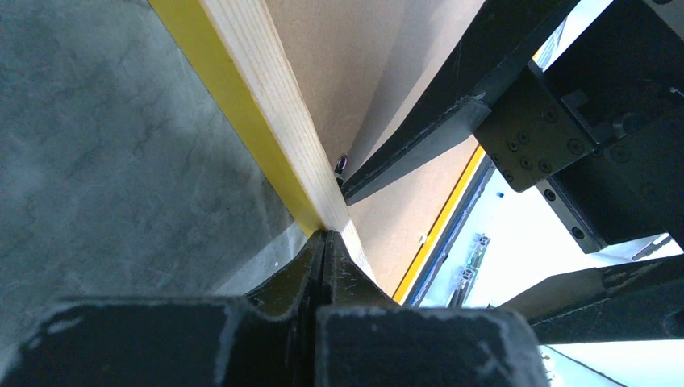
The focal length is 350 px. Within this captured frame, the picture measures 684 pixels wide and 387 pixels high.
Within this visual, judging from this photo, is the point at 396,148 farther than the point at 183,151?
Yes

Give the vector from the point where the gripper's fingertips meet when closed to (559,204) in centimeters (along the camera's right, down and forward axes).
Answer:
(10.3, -1.4, 0.4)

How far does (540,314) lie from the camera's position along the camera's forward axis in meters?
0.12

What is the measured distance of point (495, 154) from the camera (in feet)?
0.54

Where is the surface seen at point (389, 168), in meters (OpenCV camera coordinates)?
(0.020, -0.011, 0.141)

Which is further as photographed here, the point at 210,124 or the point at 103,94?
the point at 210,124

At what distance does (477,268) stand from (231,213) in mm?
1015

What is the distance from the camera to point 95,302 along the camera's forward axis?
0.03 meters

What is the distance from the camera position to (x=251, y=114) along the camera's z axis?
92 mm

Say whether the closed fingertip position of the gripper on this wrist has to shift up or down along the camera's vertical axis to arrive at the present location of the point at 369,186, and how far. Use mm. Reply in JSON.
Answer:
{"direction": "up", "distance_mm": 21}

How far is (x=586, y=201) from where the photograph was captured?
14.9cm

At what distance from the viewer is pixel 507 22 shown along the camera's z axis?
0.10 meters

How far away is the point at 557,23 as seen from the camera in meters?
0.10

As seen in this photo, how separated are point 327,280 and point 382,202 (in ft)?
0.45

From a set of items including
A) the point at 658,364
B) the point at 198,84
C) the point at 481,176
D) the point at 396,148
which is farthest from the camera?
the point at 658,364

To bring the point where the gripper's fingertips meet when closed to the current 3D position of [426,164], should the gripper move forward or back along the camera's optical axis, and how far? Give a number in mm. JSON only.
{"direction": "forward", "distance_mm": 121}

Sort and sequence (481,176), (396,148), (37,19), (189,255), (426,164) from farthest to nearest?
(481,176), (426,164), (396,148), (189,255), (37,19)

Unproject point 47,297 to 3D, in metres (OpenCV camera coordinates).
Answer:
(-0.069, 0.024, 0.081)

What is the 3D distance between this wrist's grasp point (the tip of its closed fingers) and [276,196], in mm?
28

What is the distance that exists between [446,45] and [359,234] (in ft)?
0.42

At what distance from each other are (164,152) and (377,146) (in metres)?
0.12

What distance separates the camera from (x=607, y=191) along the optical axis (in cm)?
14.3

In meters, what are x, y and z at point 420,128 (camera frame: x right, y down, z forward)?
(0.029, -0.025, 0.128)

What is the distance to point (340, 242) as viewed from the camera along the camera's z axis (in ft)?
0.42

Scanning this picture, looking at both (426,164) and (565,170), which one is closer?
(565,170)

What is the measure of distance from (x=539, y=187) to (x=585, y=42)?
6.3 centimetres
